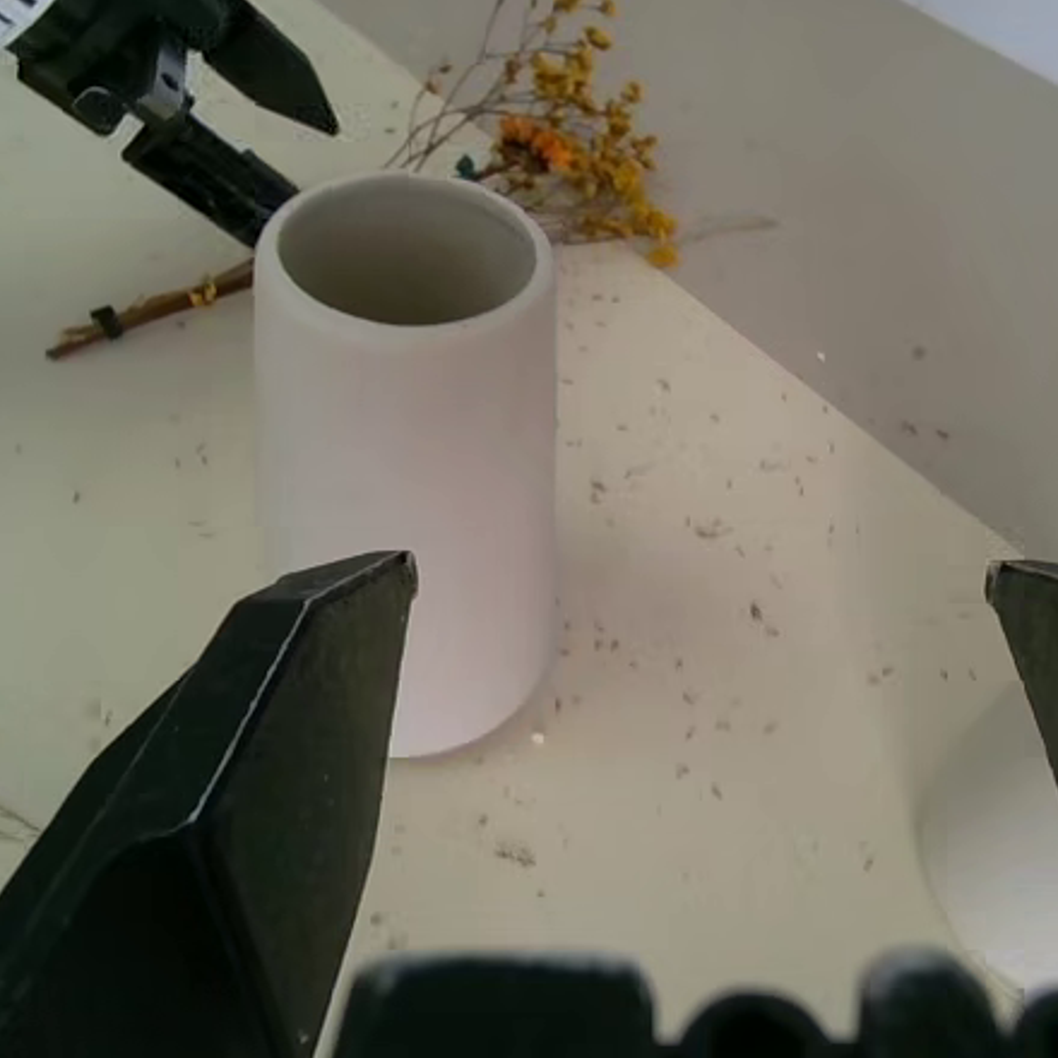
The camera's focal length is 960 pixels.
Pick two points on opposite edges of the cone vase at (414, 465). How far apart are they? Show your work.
Real size ~ 6.2 cm
Edge pixels: (258, 465), (554, 465)
Apparent size = 554 - 258 = 296 px
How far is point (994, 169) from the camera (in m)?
0.557
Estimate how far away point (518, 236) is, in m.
0.192
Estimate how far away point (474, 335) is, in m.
0.168
